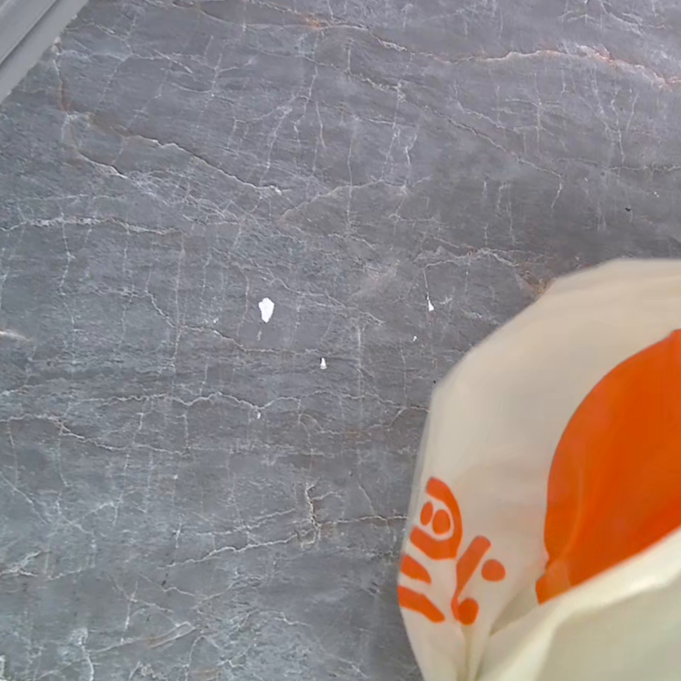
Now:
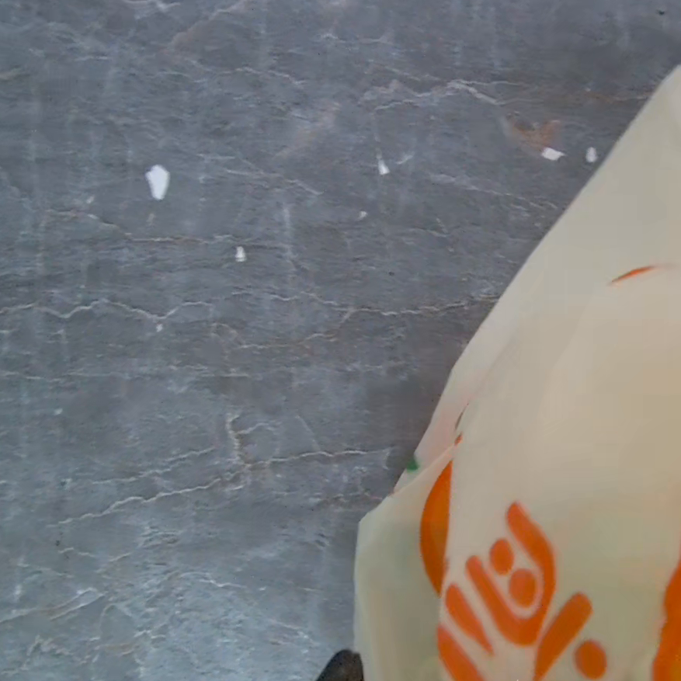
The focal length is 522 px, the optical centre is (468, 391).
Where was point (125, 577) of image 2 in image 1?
[215, 613]
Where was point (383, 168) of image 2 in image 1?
[431, 307]
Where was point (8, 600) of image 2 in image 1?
[119, 630]
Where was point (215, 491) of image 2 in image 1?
[292, 544]
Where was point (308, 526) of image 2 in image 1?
[364, 576]
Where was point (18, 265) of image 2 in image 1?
[156, 365]
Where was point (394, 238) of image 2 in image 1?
[438, 356]
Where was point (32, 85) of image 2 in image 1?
[181, 239]
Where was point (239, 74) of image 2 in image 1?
[330, 238]
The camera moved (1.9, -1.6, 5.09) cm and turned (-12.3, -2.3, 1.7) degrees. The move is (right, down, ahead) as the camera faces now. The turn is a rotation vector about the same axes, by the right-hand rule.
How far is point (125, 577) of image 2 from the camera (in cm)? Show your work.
Match in image 1: (215, 613)
Lens distortion: small, but non-square pixels can throw off triangulation
Estimated depth: about 15.4 cm
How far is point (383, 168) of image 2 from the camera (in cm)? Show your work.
Match in image 1: (431, 307)
Lens distortion: small, but non-square pixels can throw off triangulation
Estimated depth: about 17.5 cm
